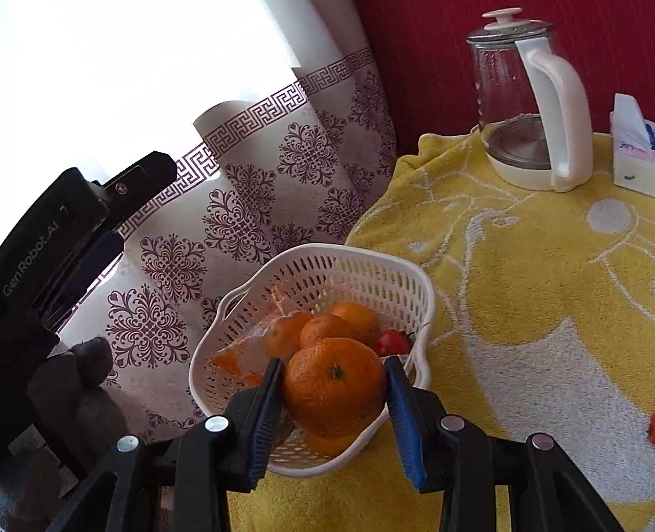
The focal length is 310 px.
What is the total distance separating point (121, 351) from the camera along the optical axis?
0.346 m

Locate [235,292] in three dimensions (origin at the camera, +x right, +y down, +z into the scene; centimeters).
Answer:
(-8.2, 2.3, 26.7)

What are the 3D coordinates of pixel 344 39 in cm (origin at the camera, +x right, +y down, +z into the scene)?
(4.1, -60.3, 65.6)

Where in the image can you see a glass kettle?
(527, 101)

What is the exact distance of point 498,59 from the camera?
0.758 ft

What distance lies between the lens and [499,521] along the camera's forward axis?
0.114 meters

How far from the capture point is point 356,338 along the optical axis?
23.5 cm

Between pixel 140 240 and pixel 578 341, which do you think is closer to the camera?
pixel 578 341

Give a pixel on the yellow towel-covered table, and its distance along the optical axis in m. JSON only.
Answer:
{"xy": [562, 317], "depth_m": 0.185}

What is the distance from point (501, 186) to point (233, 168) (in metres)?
0.453

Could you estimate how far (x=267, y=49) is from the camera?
48.0cm

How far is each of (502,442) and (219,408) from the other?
0.192m

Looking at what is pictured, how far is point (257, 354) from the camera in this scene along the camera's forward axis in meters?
0.232

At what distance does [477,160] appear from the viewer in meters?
0.369

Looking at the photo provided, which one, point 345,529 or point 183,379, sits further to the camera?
point 183,379

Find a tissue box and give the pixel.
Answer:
(640, 155)

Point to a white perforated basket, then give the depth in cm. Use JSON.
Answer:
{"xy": [377, 277], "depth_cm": 24.2}

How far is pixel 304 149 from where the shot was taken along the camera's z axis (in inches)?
22.62

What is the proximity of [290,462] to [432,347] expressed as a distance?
0.137 m

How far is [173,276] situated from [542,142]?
0.568 metres
